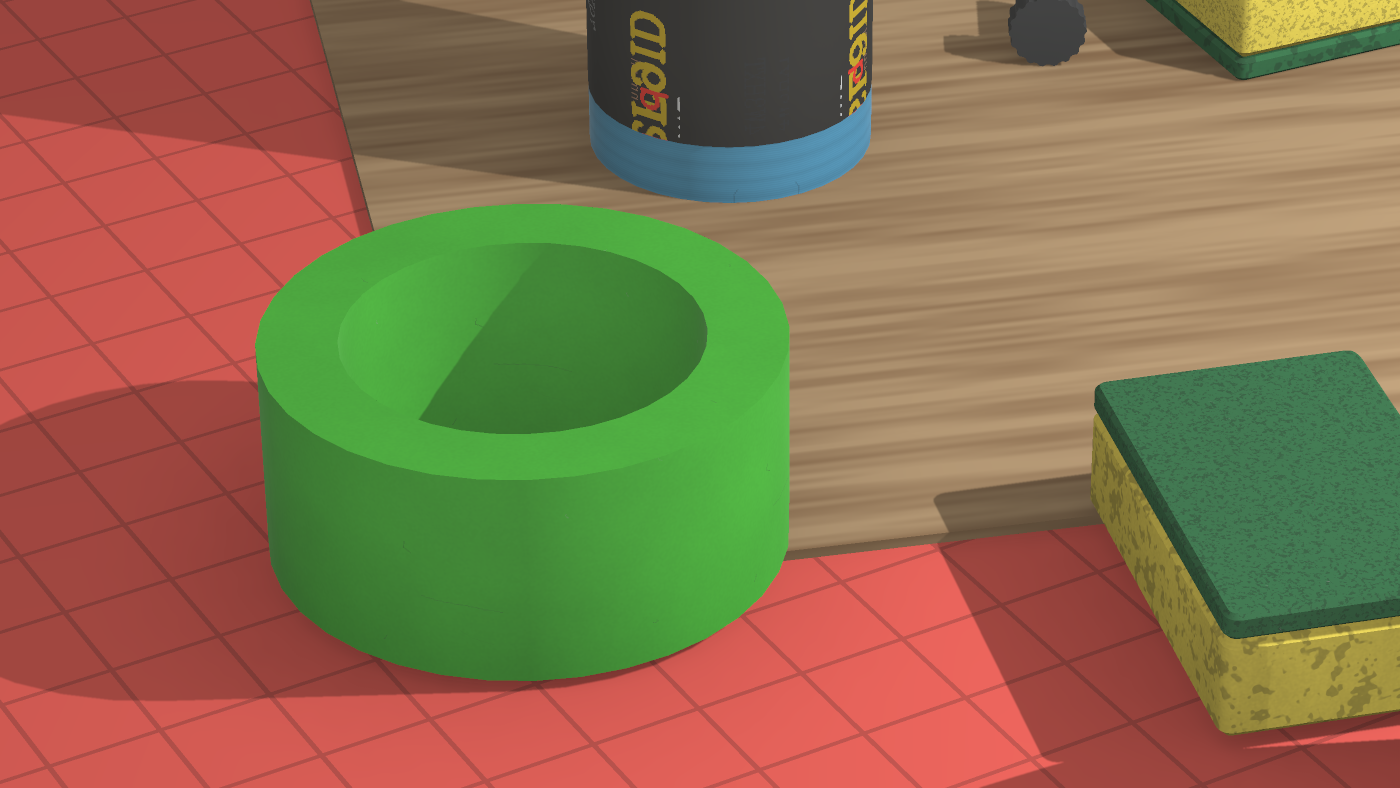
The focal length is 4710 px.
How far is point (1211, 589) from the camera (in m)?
0.919
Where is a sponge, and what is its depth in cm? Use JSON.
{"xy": [1262, 531], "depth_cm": 93.5}
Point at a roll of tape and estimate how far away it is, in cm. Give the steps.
Pixel: (525, 510)
Edges: (262, 442), (788, 442)
Size in the image = 788 - 262 = 526 px
Actual size ≈ 10.7 cm
Distance = focal length * actual size / size in the image = 4710 * 10.7 / 526 = 95.8 cm
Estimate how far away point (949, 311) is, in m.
1.067
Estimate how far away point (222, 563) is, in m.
0.987
